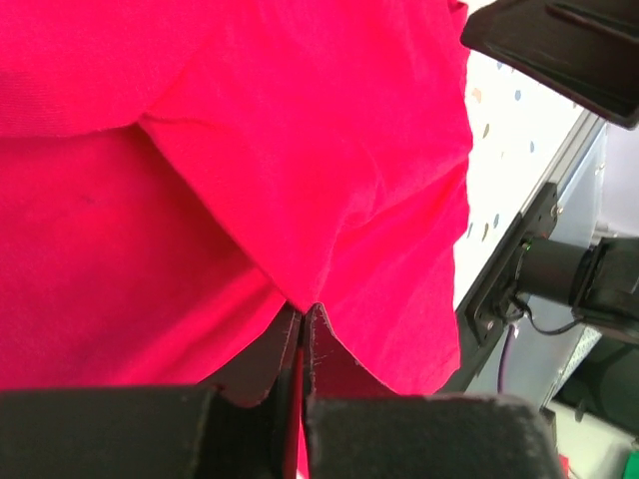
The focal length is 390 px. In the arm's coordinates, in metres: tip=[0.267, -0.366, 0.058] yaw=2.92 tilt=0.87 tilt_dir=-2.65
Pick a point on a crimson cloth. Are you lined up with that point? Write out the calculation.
Crimson cloth: at (214, 162)
Where the gripper would land if lowered vertically: (245, 274)
Error right in the image: about -0.018 m
Error up in the image: about 0.053 m
Image right, in the arm's axes = (cos(yaw), sin(yaw)) = (cos(2.92), sin(2.92)) = (-0.976, 0.220)
Image up, in the arm's axes = (-sin(yaw), cos(yaw)) = (-0.220, -0.976)
Move = error right * image right + error up * image up = -0.018 * (-0.976, 0.220) + 0.053 * (-0.220, -0.976) = (0.006, -0.056) m
Goal = tip + move = (0.267, -0.366) + (0.006, -0.056) = (0.273, -0.422) m
Distance to move = sqrt(0.006^2 + (-0.056)^2) = 0.056 m
Lined up (within 0.02 m)? 0.056 >= 0.02, so no
